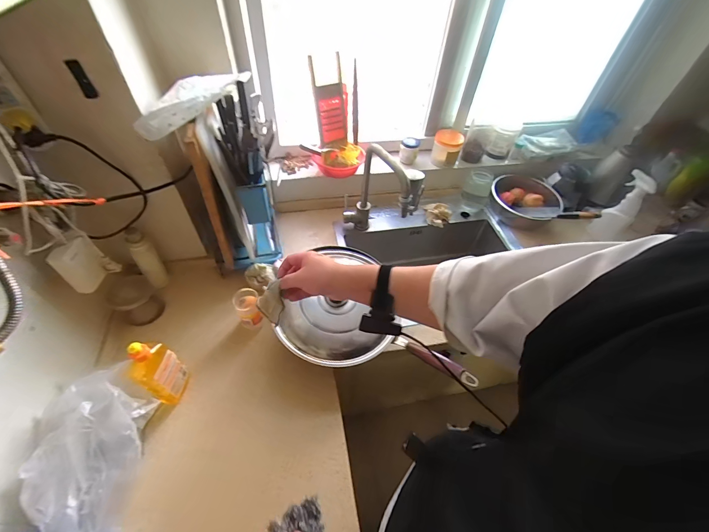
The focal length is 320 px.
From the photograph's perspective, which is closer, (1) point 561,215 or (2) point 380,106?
(1) point 561,215

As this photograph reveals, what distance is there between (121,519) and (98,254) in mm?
490

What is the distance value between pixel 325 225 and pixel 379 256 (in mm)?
242

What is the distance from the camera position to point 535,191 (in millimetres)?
1214

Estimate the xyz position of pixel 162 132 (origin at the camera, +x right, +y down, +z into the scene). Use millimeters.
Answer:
(-397, -277, 655)

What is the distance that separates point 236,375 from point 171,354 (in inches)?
6.16

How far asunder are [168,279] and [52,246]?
32.6cm

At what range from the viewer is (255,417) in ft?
2.348

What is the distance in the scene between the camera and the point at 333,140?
3.447 ft

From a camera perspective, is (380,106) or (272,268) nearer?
(272,268)

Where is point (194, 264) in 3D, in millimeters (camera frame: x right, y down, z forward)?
(-479, -5, 950)

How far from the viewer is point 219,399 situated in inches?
28.63

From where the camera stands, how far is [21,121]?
556 mm

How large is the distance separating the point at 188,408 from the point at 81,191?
0.501 m

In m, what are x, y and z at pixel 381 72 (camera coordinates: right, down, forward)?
(0.106, -0.766, 1.254)

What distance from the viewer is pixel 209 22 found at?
73.7cm

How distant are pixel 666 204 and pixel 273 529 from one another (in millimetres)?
1659

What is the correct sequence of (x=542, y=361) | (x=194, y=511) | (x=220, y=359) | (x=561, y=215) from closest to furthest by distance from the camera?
1. (x=542, y=361)
2. (x=194, y=511)
3. (x=220, y=359)
4. (x=561, y=215)

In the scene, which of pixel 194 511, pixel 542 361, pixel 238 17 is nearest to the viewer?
pixel 542 361

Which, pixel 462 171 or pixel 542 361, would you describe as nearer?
pixel 542 361

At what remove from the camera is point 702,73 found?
39.07 inches

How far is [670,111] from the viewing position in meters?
1.061

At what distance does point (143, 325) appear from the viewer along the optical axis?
856 mm
